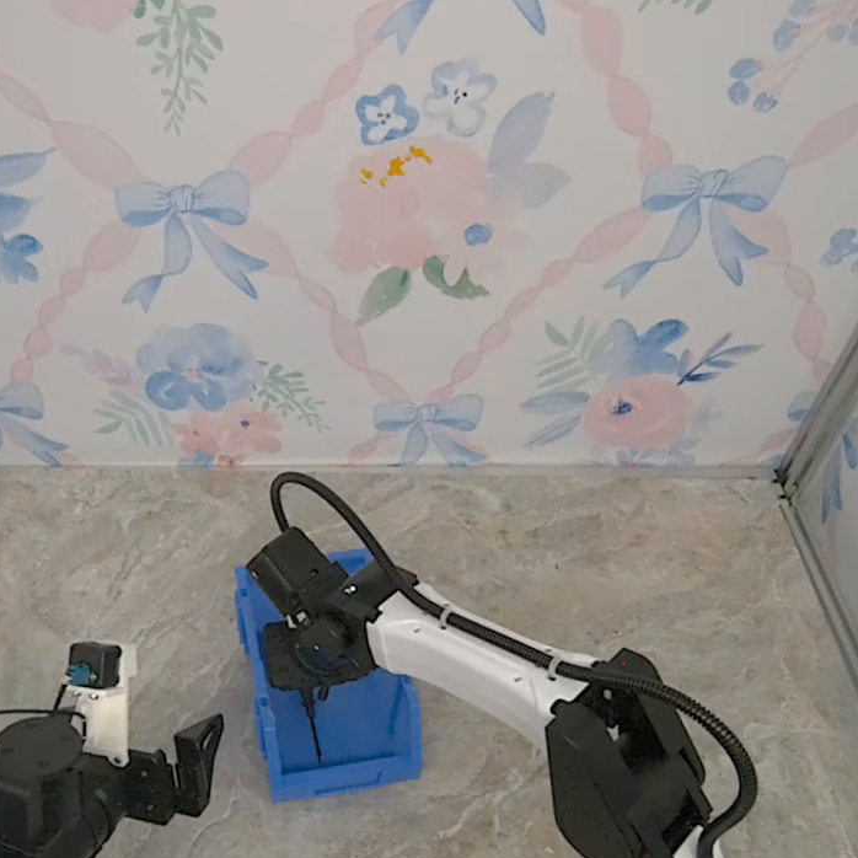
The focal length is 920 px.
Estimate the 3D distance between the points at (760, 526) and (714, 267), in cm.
34.0
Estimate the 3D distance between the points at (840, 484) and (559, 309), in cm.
44.6
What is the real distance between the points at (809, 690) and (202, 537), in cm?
72.4
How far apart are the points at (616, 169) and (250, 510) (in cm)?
57.1
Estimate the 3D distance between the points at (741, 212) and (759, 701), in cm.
52.8
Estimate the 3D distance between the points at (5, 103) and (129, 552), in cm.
50.4
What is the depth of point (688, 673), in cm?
103.2
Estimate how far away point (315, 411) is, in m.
1.192
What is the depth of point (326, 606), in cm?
74.4
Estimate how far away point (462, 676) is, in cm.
66.7
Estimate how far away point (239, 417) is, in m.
1.193
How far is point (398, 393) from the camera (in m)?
1.170
